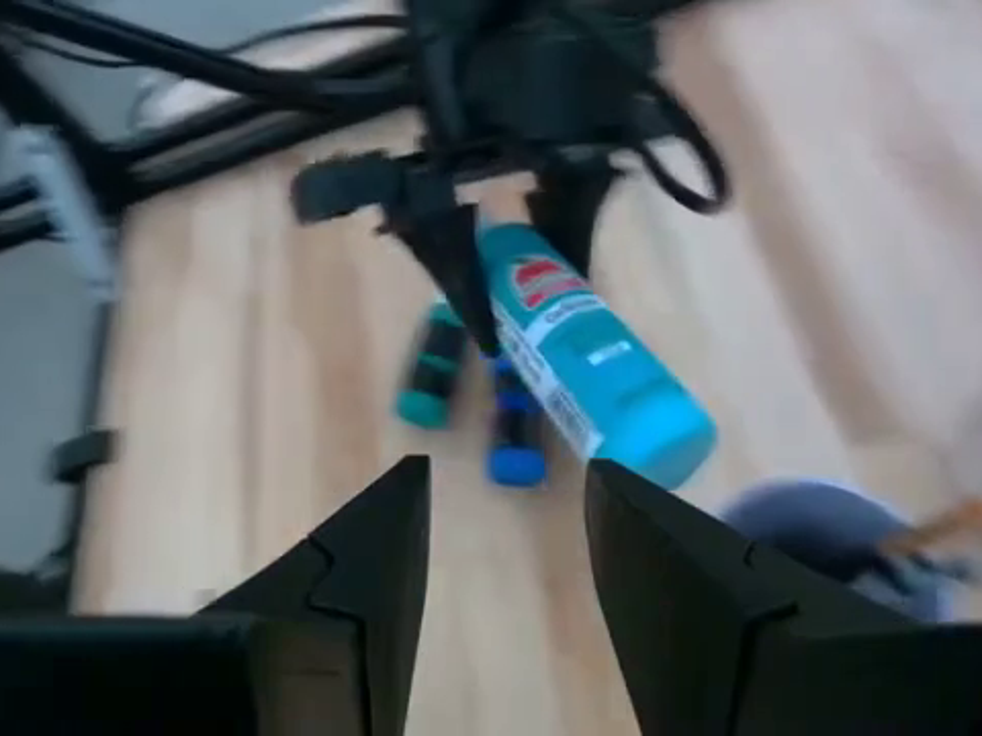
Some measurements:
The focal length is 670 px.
end effector lateral offset to the blue bottle at (631, 420): right by 6 centimetres
the blue bottle at (631, 420) offset from fingertips along pointing direction: 14 centimetres
